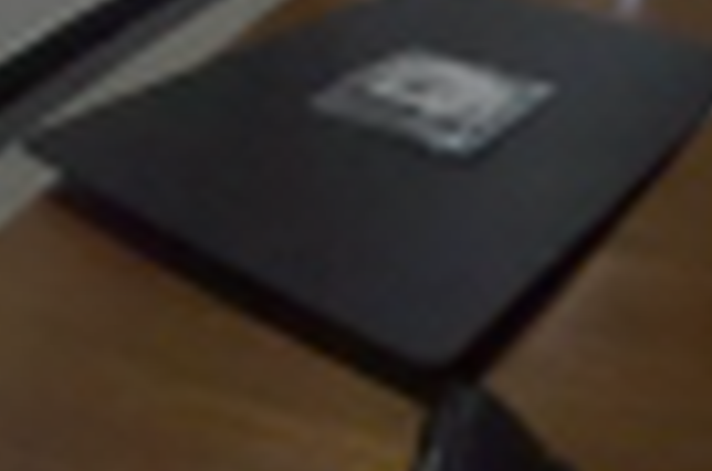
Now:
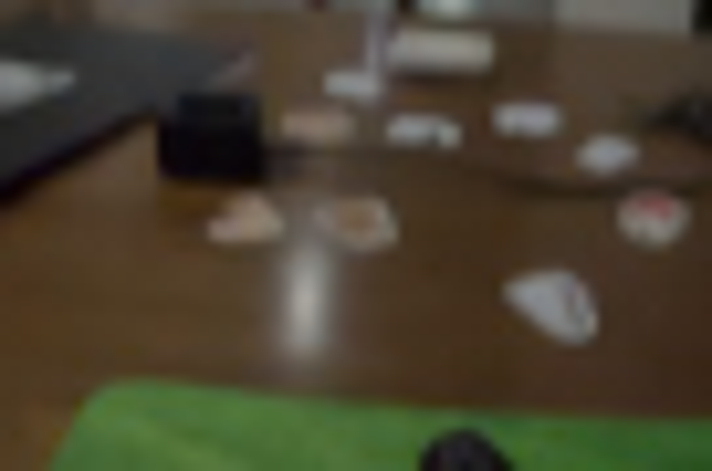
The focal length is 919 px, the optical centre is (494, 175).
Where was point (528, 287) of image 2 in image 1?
out of view
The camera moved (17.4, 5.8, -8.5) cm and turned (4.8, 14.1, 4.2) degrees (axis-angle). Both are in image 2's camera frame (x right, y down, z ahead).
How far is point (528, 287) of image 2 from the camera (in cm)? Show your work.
Match in image 1: out of view, so can't triangulate
Depth ≈ 36.8 cm
